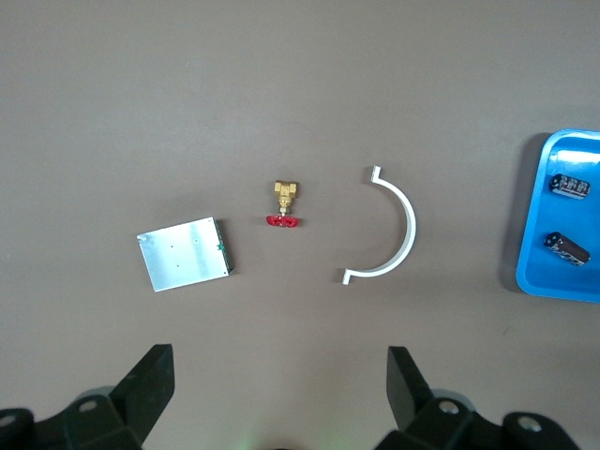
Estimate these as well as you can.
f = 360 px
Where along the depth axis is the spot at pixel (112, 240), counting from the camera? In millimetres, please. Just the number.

626

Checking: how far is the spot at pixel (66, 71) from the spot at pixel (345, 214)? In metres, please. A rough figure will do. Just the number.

0.51

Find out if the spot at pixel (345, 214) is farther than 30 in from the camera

No.

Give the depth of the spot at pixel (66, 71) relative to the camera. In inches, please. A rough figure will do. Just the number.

23

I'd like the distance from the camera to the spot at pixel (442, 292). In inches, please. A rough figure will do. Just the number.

24

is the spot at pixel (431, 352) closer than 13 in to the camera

No.

